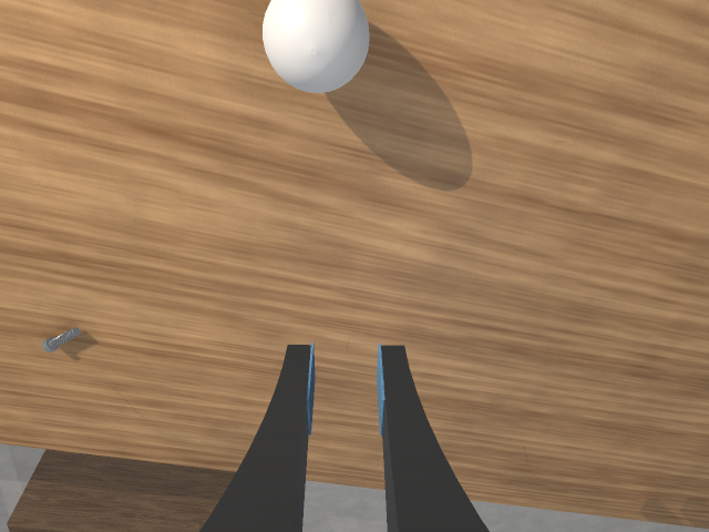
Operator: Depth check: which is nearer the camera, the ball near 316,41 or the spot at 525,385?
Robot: the ball near 316,41
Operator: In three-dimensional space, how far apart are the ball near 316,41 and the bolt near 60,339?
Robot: approximately 10.5in
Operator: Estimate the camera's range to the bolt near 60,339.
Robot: approximately 12.9in
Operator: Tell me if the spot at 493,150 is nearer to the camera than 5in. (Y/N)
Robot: N
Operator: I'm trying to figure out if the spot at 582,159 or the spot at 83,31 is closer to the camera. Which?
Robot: the spot at 83,31
